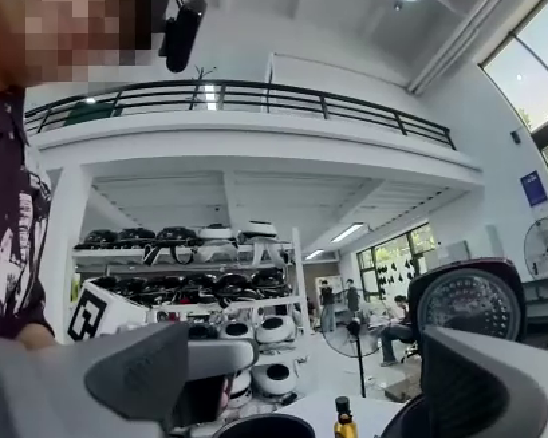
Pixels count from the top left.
<question>What is the distance between the spot at column 418, row 146 and the spot at column 383, row 188, measured point to point in meters? A rough figure will do.</question>
<answer>About 0.9 metres.</answer>
<question>Check whether the distance from the camera to the spot at column 265, row 252 is below 0.8 metres. (Y/N)</question>
<answer>N.</answer>
<question>Estimate how far from the lens the spot at column 316, row 157 is. Use meters. A rough figure will do.</question>
<answer>About 1.9 metres.</answer>
<question>What distance separates the spot at column 123, row 172 from the camera in meters? A rough figure will do.</question>
<answer>About 1.8 metres.</answer>
<question>what is distance of the spot at column 418, row 146 to the camera
Use meters. A rough figure will do.</question>
<answer>About 2.2 metres.</answer>
